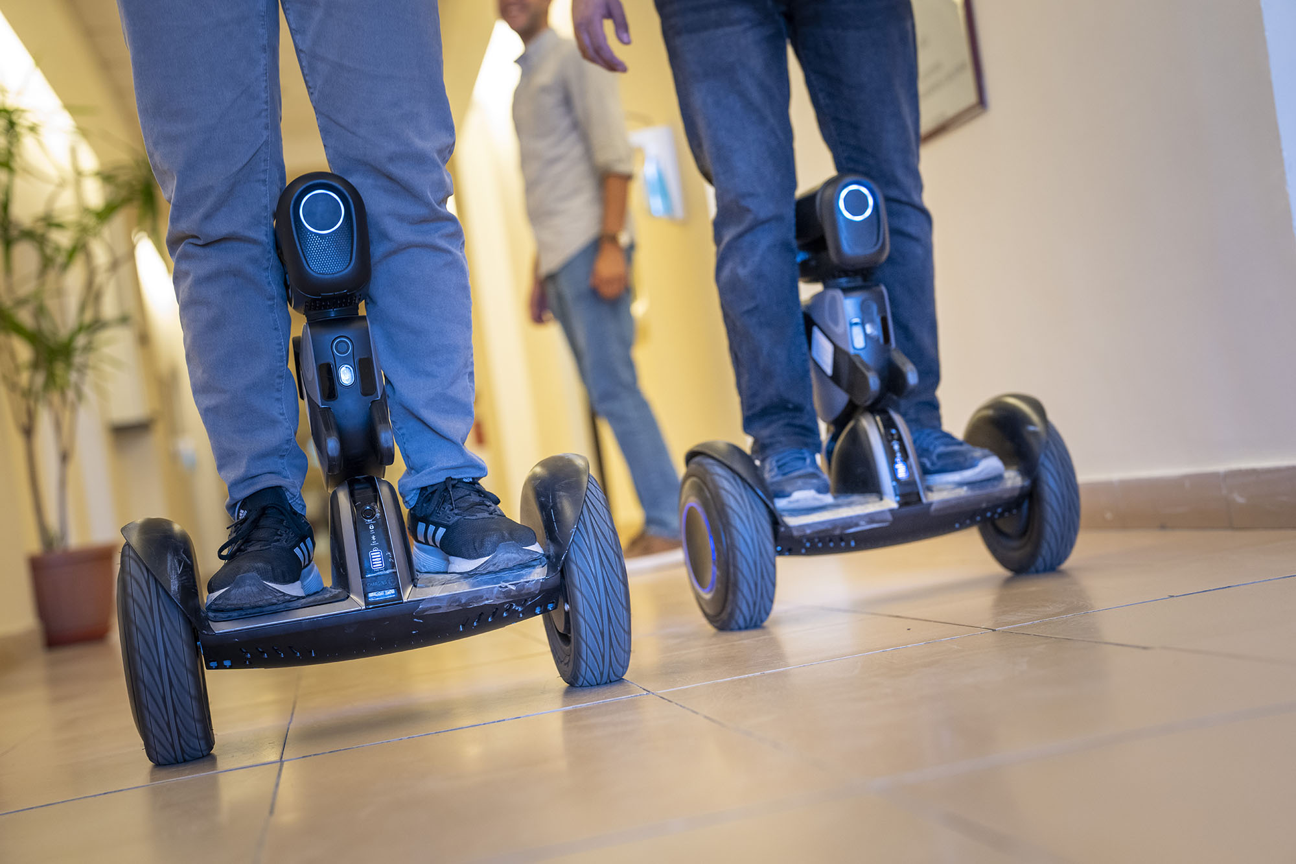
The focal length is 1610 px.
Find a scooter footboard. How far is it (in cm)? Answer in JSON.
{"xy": [380, 624], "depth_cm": 199.8}
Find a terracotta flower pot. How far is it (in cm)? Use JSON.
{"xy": [74, 592], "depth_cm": 458.0}
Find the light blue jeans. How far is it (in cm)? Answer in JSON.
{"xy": [614, 383], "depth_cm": 393.5}
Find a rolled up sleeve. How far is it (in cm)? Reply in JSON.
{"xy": [600, 116], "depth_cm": 387.8}
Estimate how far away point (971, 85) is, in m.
3.21
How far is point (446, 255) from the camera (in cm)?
210.5
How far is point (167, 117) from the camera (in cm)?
202.5
